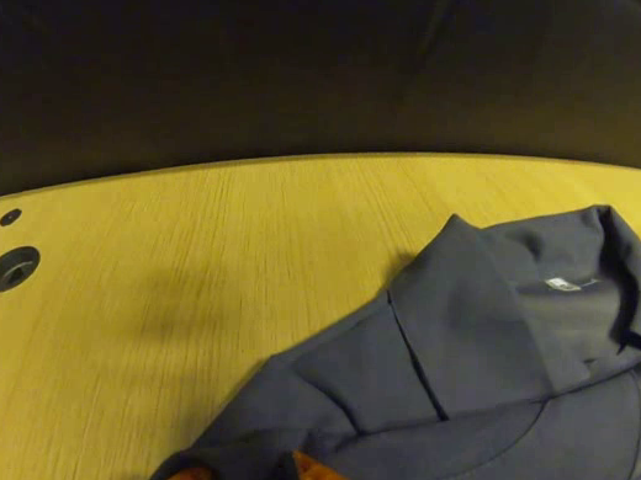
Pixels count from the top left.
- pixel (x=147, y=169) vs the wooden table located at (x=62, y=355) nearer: the wooden table located at (x=62, y=355)
